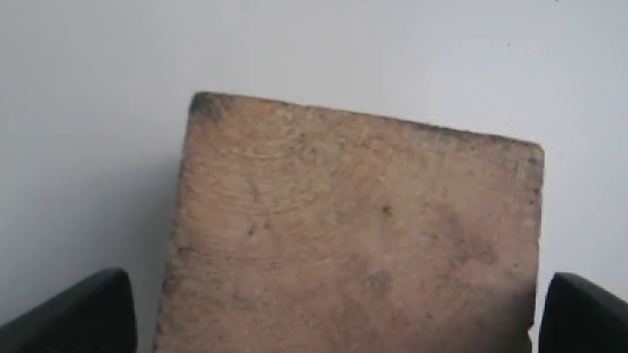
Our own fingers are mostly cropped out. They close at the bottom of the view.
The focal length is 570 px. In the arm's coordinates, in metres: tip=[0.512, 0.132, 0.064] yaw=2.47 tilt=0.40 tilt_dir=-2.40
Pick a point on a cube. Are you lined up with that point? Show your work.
Cube: pixel (350, 292)
Spot straight below the gripper: (339, 341)
Gap right in the image ≈ 0.001 m
Gap up in the image ≈ 0.013 m
Image right, in the arm's axes = (cos(yaw), sin(yaw)) = (cos(2.47), sin(2.47)) = (-0.783, 0.622)
Image up, in the arm's axes = (-sin(yaw), cos(yaw)) = (-0.622, -0.783)
Move = gap right · image right + gap up · image up = 0.001 · (-0.783, 0.622) + 0.013 · (-0.622, -0.783) = (-0.009, -0.010) m
New position = tip + move = (0.512, 0.132) + (-0.009, -0.010) = (0.503, 0.122) m
Distance to move = √((-0.009)² + (-0.010)²) = 0.013 m
Lined up (within 0.02 m)? 0.013 < 0.02, so yes
